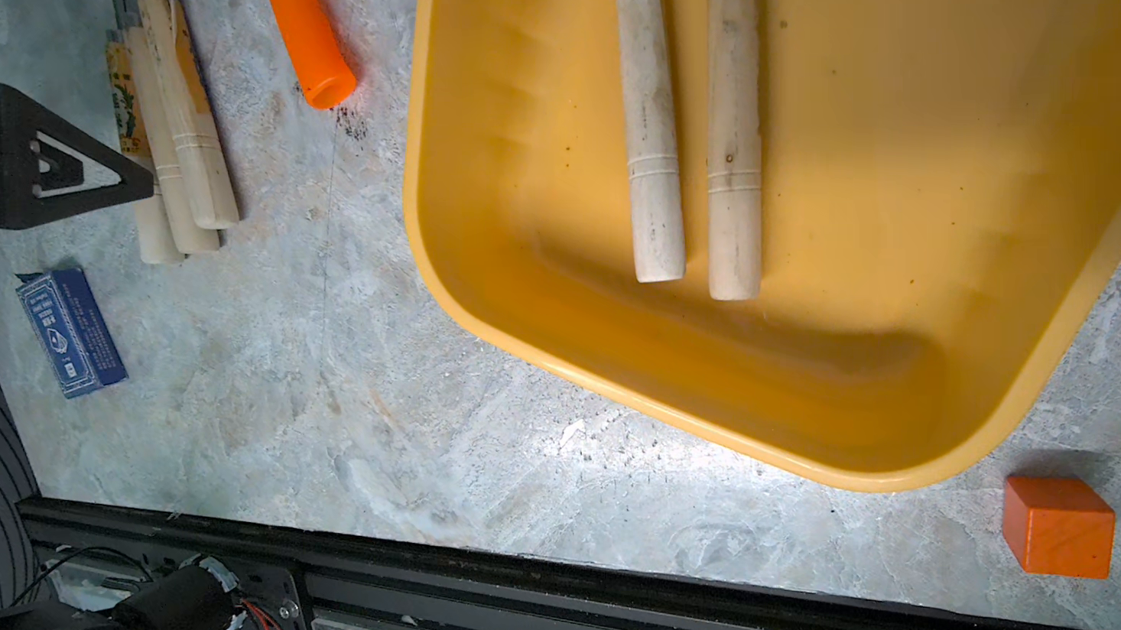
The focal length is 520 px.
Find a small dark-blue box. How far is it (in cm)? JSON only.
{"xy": [73, 332], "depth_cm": 41.3}
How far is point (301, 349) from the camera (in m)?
0.365
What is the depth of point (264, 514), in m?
0.425
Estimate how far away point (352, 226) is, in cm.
32.5
